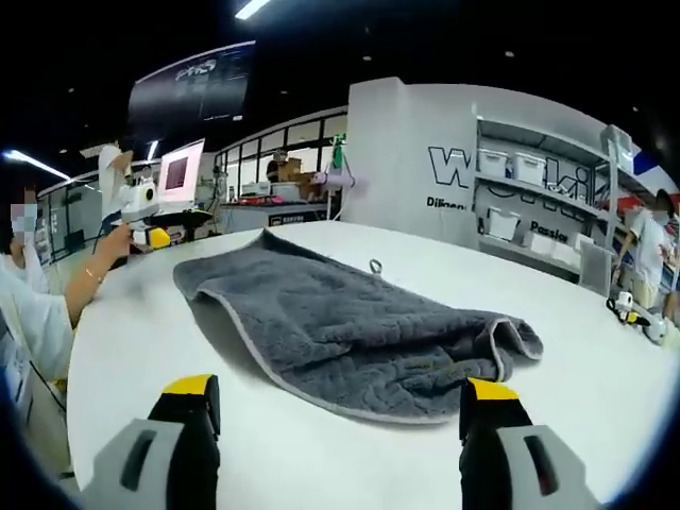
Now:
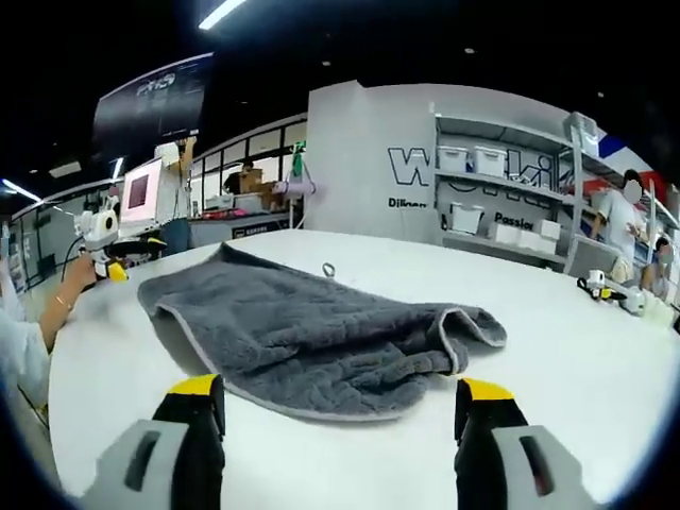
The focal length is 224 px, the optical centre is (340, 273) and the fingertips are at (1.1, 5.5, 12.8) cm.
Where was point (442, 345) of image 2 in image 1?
[491, 354]
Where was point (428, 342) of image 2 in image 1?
[476, 350]
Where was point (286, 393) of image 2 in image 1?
[338, 391]
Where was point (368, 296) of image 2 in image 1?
[415, 297]
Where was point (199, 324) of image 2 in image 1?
[249, 315]
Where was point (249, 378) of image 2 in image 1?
[299, 374]
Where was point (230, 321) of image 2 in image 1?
[281, 313]
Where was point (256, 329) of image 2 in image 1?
[307, 323]
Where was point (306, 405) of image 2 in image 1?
[360, 405]
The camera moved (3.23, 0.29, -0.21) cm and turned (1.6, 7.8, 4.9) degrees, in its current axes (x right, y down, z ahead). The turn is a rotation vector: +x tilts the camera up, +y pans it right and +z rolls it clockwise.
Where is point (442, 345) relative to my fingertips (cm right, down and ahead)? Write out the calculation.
Match in image 1: (491, 354)
Lens distortion: too large to triangulate
Depth ≈ 19.4 cm
Right of the camera ≈ 9.9 cm
Down from the camera ≈ 7.0 cm
From the fingertips = (right, down, depth) − fingertips = (9.9, 7.0, 19.4) − (1.1, 5.5, 12.8) = (8.8, 1.5, 6.6) cm
Between the fingers? no
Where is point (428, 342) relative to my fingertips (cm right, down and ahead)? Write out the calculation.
Match in image 1: (476, 350)
Lens distortion: too large to triangulate
Depth ≈ 23.0 cm
Right of the camera ≈ 9.9 cm
Down from the camera ≈ 7.8 cm
From the fingertips = (right, down, depth) − fingertips = (9.9, 7.8, 23.0) − (1.1, 5.5, 12.8) = (8.8, 2.3, 10.2) cm
Between the fingers? no
